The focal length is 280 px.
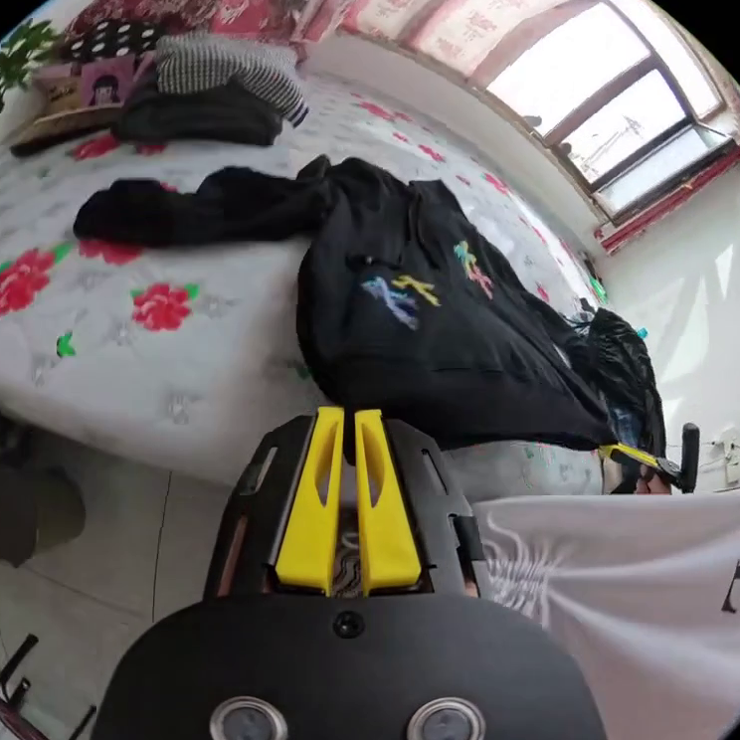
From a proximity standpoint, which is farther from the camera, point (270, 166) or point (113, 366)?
point (270, 166)

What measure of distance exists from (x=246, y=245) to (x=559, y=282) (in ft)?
4.633

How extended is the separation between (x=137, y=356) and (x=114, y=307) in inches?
3.54

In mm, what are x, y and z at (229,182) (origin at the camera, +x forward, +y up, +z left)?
(371, 315, 221)

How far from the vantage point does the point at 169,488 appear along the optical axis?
812 mm

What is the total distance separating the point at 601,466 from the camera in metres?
0.752

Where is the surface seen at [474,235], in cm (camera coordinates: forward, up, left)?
(72.2, 38.5, -29.4)

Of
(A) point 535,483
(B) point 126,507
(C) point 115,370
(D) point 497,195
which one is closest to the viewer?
(C) point 115,370

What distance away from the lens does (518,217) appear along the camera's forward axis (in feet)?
4.374

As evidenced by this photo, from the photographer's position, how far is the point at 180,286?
1.085ft

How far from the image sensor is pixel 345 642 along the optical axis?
37mm

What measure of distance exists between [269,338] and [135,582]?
109.2 cm

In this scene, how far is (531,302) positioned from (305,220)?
2.293ft

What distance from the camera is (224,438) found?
284mm

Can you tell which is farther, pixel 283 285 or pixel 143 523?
pixel 143 523

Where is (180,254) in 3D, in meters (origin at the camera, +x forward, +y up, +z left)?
(0.350, 0.185, 0.281)

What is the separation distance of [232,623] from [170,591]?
118.2 cm

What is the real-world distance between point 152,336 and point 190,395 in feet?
0.315

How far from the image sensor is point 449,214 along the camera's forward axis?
0.689 metres

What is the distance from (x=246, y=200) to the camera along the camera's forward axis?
15.36 inches

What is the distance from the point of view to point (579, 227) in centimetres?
190.9

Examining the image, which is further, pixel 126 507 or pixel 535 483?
pixel 126 507

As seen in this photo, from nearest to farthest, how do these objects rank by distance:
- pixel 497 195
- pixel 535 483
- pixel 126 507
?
pixel 535 483
pixel 126 507
pixel 497 195
